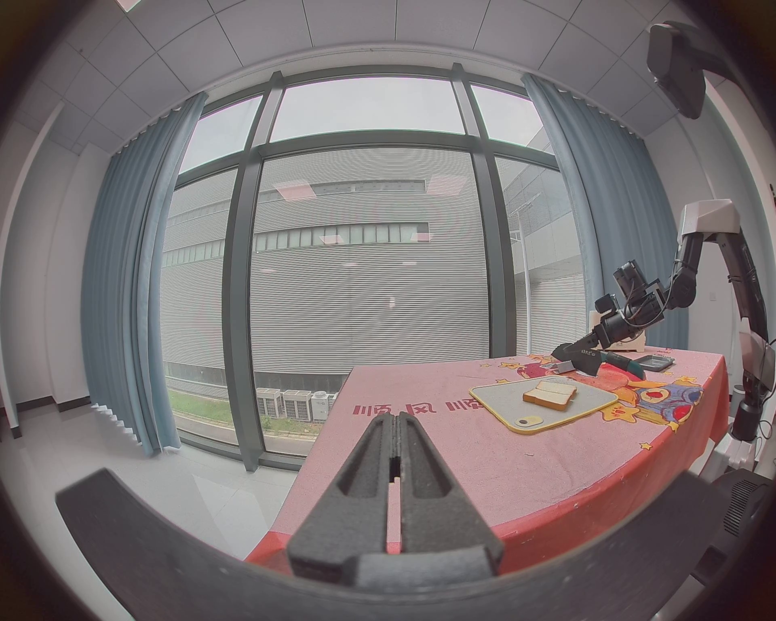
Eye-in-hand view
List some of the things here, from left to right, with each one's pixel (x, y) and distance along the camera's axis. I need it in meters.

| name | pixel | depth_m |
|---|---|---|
| bread slice | [555, 401] | 0.281 |
| bread slice | [558, 387] | 0.332 |

